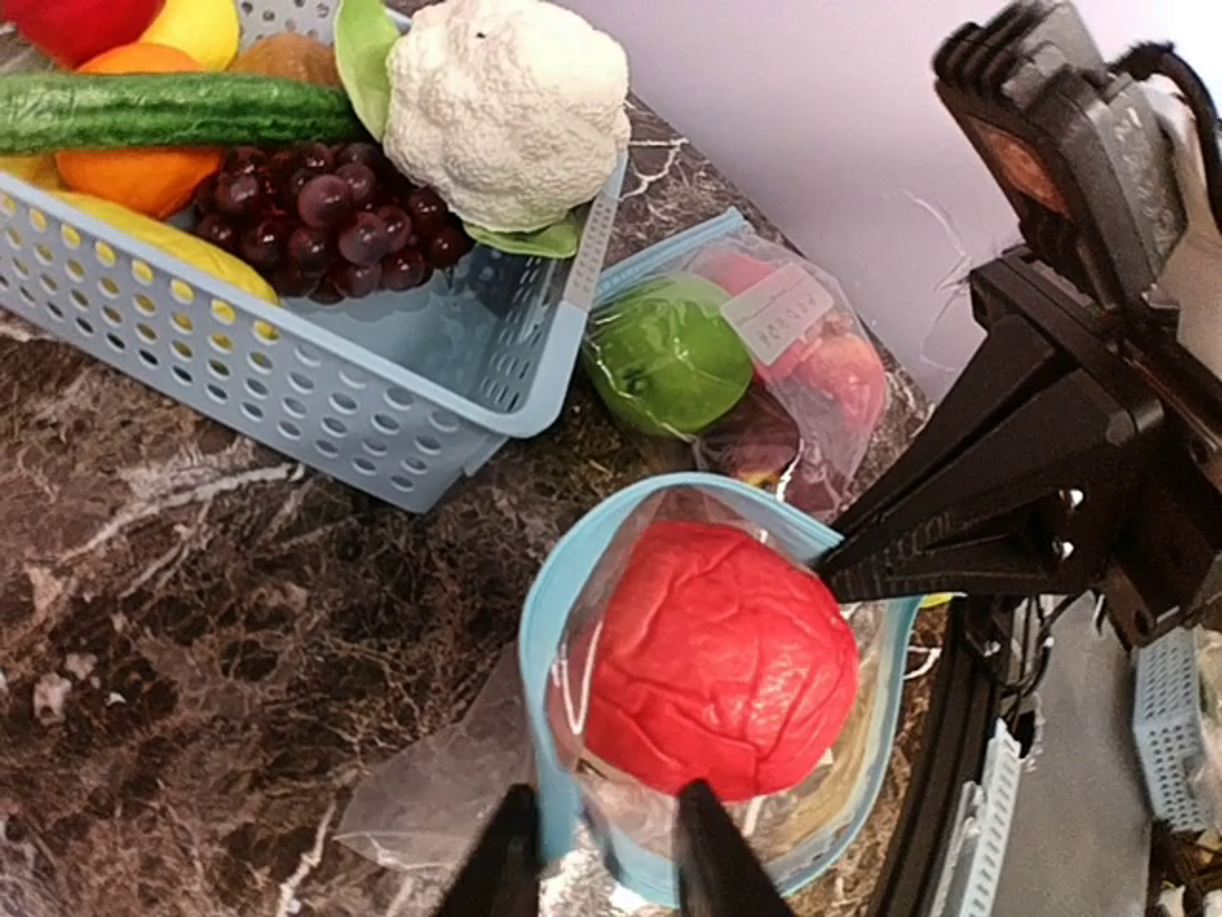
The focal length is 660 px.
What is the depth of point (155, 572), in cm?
18.3
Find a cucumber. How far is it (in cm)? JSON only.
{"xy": [218, 96], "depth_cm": 17.8}
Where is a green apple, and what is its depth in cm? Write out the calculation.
Pixel: (669, 363)
Edge pixels: (635, 287), (705, 427)
Span in pixels = √((705 − 635)² + (427 − 287)²) = 157 px
Real span ≈ 7.0 cm
Distance = focal length × real span / span in pixels = 660 × 7.0 / 157 = 29.4 cm
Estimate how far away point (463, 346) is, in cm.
29.6
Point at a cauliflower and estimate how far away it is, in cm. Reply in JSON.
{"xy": [506, 123], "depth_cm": 22.3}
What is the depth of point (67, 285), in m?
0.162
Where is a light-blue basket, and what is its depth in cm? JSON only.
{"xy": [392, 392], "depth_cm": 18.3}
